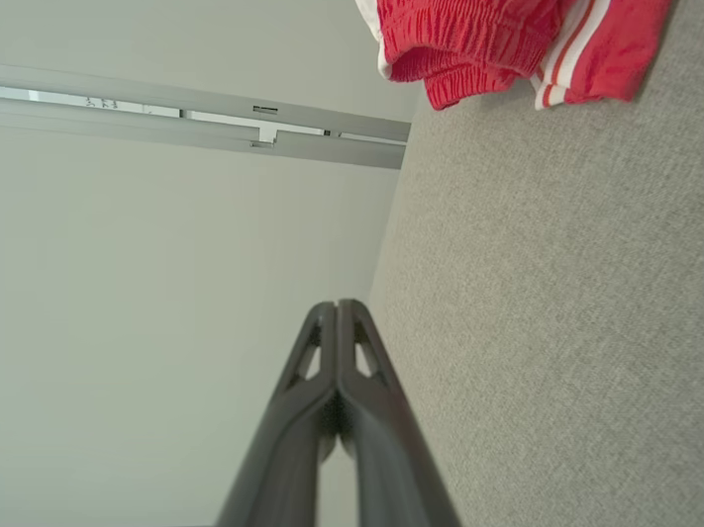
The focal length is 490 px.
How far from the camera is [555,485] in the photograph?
0.211 meters

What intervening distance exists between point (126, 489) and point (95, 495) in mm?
70

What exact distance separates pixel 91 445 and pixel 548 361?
102.2cm

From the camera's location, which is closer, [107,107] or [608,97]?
[608,97]

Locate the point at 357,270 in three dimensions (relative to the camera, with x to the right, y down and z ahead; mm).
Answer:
(11, 13, 860)

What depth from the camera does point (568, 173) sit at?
0.220m

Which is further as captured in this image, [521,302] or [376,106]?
[376,106]

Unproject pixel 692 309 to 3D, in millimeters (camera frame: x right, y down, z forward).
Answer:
(109, 15, 162)

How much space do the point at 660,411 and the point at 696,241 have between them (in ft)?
0.190

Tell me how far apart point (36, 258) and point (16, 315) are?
0.123m

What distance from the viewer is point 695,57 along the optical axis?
0.546 feet

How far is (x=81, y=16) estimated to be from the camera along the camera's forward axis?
59.7 centimetres

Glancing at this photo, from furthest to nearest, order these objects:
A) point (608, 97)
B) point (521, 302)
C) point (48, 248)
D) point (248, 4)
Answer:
point (48, 248) > point (248, 4) > point (521, 302) > point (608, 97)

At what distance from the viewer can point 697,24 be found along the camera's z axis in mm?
167

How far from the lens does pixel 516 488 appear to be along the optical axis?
236mm

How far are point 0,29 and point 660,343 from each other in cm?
75.3

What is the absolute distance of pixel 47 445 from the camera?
3.091 ft

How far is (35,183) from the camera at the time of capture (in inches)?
27.04

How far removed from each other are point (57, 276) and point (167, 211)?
0.217 metres

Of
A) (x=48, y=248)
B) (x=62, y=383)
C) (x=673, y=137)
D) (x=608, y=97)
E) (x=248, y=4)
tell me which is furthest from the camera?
(x=62, y=383)

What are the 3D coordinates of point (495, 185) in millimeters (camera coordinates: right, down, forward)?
(78, -42, 274)

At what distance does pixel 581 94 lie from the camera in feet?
0.658

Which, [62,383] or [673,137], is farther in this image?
[62,383]
